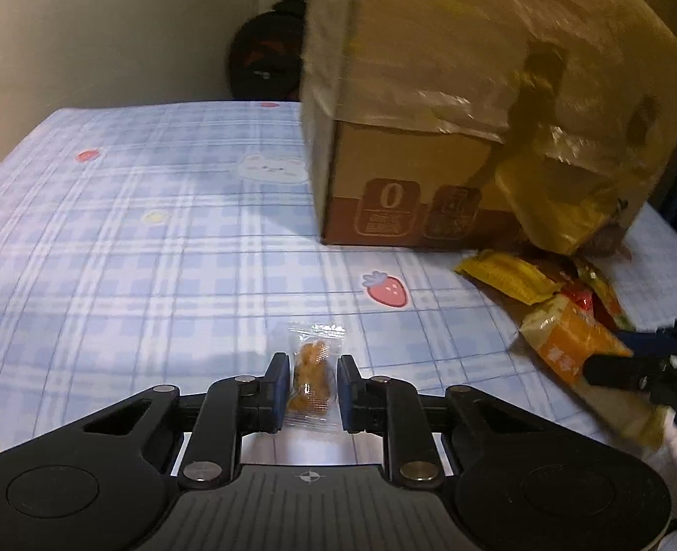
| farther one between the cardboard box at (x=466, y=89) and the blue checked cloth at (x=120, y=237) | the blue checked cloth |
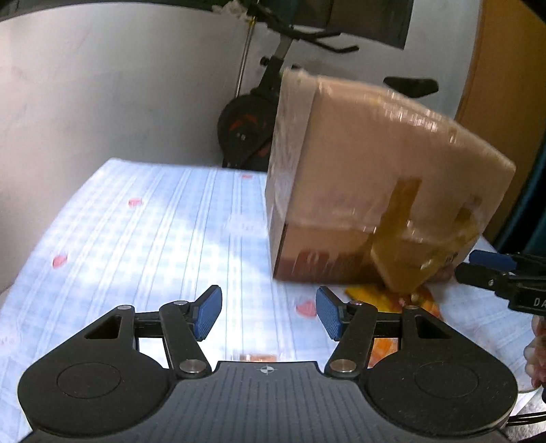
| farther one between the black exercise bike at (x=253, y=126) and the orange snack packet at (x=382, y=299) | the black exercise bike |
